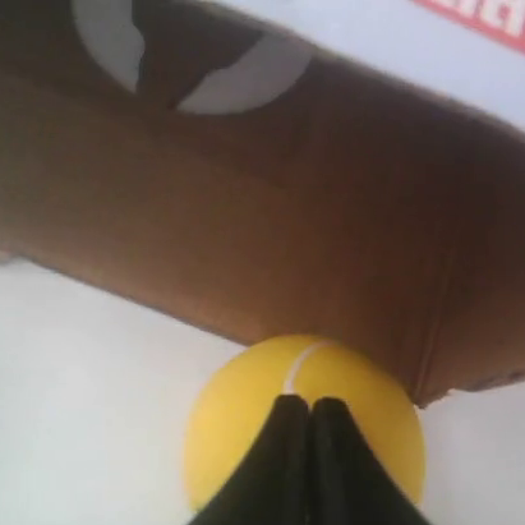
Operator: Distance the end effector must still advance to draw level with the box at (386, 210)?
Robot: 4 inches
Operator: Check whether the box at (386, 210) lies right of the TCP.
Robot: Yes
